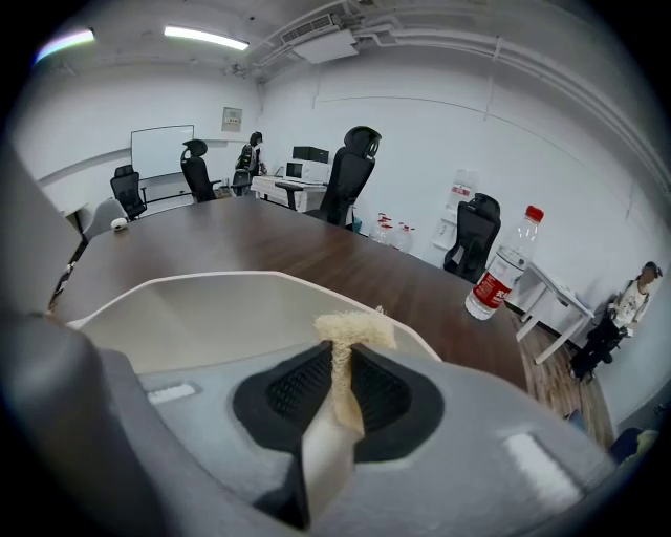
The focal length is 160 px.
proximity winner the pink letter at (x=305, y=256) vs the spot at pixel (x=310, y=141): Pink letter not visible.
